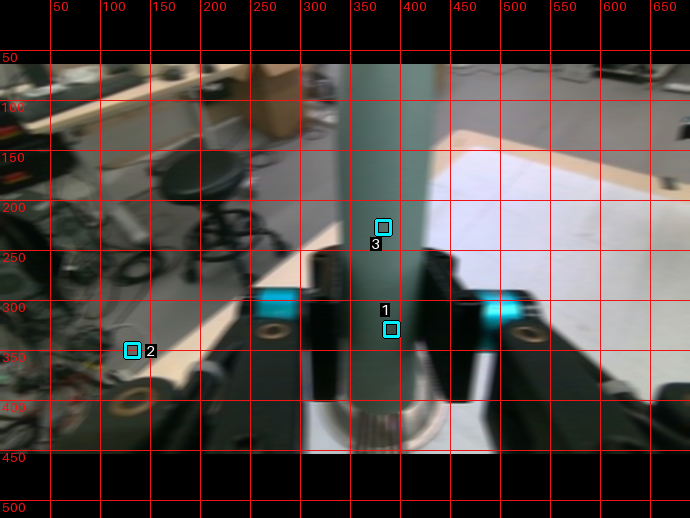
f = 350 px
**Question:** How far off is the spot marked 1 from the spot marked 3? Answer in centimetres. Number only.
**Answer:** 2.8

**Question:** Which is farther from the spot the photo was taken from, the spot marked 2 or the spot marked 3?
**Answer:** spot marked 2

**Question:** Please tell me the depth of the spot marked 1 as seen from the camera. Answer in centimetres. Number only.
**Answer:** 9.5

